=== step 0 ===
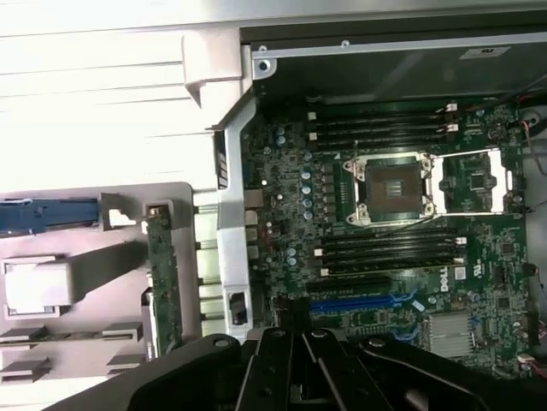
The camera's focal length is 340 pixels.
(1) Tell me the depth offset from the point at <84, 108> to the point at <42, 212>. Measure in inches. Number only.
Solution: -4.9
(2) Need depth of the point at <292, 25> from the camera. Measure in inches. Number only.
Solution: 7.9
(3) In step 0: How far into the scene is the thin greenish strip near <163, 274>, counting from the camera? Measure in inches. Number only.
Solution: 12.2
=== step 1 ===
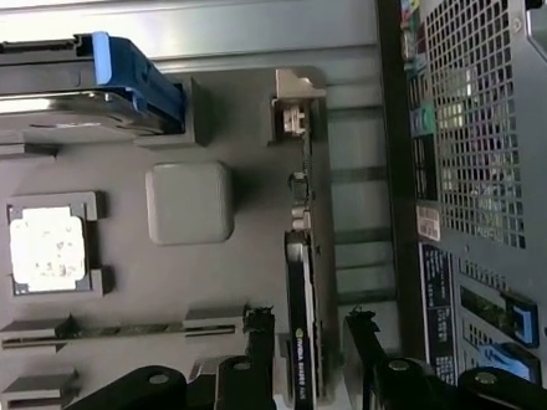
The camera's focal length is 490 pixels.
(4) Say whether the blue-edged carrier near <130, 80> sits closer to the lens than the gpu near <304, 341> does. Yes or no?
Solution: Yes
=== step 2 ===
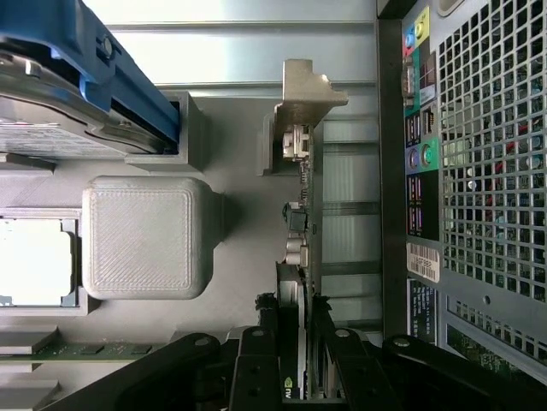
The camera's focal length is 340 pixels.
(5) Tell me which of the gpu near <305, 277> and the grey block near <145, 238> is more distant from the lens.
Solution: gpu
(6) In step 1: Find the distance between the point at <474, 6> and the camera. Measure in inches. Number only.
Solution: 7.8
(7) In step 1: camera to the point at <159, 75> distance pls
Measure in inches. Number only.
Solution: 8.2
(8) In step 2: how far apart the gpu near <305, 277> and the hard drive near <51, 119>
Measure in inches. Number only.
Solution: 4.3
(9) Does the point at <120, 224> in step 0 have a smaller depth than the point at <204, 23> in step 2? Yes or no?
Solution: No
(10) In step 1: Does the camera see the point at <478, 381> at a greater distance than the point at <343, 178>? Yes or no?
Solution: No
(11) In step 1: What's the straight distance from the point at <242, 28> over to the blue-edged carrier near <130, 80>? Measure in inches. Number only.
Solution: 6.6
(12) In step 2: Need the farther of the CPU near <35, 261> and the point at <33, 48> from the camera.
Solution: CPU near <35, 261>
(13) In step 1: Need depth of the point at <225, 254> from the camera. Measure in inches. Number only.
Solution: 12.2
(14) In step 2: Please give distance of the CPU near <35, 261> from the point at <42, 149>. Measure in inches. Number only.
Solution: 2.8
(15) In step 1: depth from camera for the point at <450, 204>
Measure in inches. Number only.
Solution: 9.6
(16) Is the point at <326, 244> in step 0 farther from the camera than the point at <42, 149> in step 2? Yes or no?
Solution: Yes
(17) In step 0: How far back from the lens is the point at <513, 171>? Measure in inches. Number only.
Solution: 14.0
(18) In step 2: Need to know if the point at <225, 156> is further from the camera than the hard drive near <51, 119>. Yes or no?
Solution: Yes
